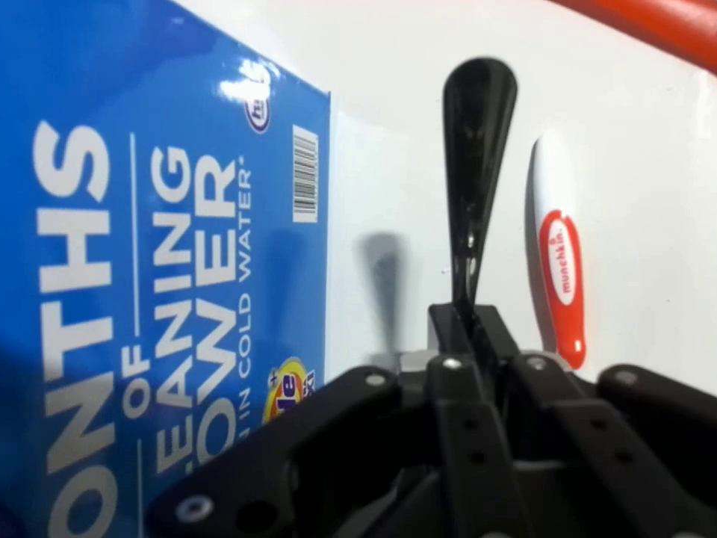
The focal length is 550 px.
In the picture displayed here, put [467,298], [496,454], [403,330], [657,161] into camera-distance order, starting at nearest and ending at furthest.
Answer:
[496,454] < [467,298] < [657,161] < [403,330]

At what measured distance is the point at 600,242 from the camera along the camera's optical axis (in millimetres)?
236

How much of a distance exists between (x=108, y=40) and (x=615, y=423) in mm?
137

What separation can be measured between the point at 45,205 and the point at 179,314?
54 mm

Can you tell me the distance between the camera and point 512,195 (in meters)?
0.246

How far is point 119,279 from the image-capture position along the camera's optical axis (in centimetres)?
13.7

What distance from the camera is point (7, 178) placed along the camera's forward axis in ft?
0.354

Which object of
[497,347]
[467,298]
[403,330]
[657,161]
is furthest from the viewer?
[403,330]

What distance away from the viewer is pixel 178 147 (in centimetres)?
15.8

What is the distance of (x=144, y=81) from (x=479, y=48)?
0.522 ft

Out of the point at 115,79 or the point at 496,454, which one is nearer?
the point at 496,454

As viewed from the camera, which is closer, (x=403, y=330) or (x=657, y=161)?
(x=657, y=161)

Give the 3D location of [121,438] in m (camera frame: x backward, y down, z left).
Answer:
(-0.141, 0.043, 0.060)

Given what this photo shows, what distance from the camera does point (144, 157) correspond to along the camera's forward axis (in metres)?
0.144

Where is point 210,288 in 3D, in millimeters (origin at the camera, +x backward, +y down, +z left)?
(-176, 6, 47)

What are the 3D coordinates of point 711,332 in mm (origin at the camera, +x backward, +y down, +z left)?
(-225, 27, -147)

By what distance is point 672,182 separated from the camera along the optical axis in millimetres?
226

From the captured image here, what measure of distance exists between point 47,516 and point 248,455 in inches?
2.27

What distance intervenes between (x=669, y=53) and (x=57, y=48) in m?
0.224

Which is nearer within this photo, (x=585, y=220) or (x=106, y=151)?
(x=106, y=151)

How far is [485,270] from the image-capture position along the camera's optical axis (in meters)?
0.251

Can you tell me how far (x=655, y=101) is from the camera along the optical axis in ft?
0.744

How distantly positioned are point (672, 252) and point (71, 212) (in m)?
0.222
